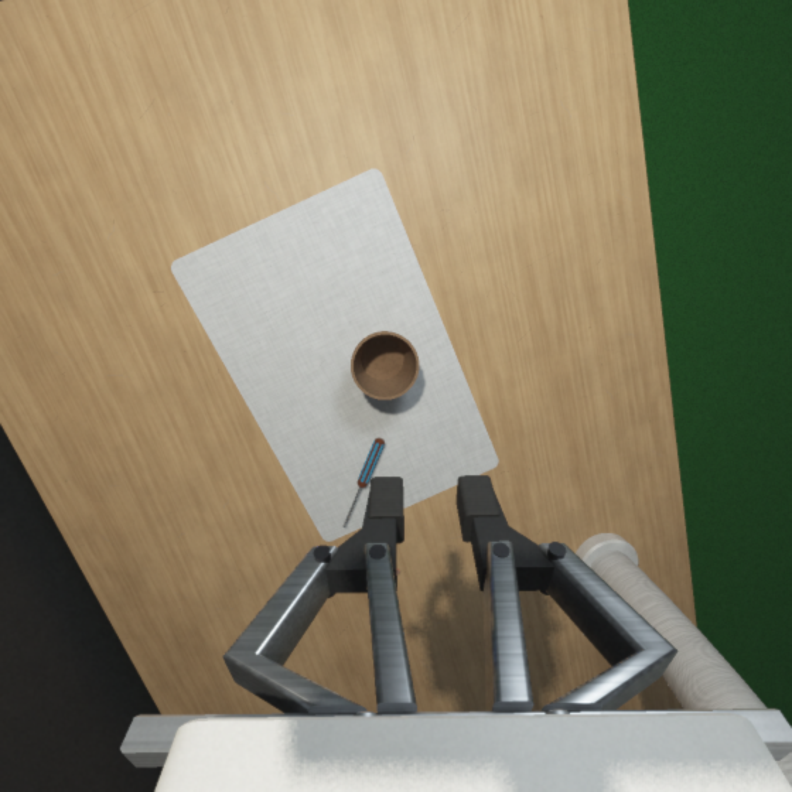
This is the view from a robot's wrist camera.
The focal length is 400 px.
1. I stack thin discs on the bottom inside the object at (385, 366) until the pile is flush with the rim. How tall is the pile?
58 millimetres
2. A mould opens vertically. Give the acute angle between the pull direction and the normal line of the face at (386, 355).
0°
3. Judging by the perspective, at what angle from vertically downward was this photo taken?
14°
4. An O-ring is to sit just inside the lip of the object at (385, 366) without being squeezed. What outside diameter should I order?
70 millimetres
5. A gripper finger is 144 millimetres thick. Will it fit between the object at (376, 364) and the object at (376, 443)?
no
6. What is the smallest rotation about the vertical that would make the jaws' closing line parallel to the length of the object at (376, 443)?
66°
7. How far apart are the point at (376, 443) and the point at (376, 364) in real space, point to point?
101 millimetres
